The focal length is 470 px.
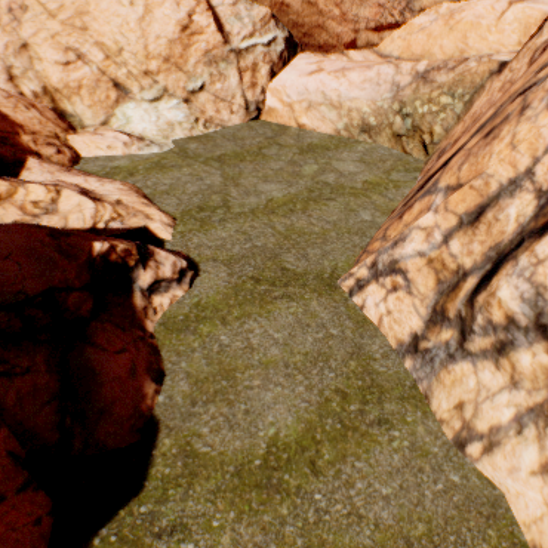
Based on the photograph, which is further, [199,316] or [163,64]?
[163,64]

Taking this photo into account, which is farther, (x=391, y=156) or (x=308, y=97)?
(x=308, y=97)

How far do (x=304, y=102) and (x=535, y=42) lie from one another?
7.71m

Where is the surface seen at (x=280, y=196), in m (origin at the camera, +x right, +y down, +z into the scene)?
(0.24, -2.06, 12.34)

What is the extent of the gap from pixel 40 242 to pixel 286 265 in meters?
4.34

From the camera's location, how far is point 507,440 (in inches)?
235

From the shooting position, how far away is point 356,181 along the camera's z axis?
13.2 m

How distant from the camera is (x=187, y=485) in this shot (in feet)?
20.4

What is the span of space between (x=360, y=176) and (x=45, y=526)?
422 inches

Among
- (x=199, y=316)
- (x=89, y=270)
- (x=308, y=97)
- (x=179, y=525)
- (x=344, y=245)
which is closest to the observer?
(x=179, y=525)

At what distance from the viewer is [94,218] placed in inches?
416

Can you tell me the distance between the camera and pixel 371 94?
15.4m

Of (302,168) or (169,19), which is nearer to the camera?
(302,168)

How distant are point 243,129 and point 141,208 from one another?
6.28 metres

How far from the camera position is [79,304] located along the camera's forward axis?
773 centimetres

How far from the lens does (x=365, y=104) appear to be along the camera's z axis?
15.2m

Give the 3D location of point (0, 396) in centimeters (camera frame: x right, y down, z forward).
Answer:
(-339, 151, 671)

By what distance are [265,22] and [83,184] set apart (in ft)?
31.8

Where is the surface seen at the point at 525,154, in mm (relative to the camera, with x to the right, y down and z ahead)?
(3783, -1802, 6561)

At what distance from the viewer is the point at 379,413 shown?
23.2 feet

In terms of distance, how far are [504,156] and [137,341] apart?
6501 mm

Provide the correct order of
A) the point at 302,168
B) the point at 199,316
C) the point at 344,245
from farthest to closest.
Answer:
1. the point at 302,168
2. the point at 344,245
3. the point at 199,316

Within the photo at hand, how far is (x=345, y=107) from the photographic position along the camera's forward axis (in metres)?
15.5
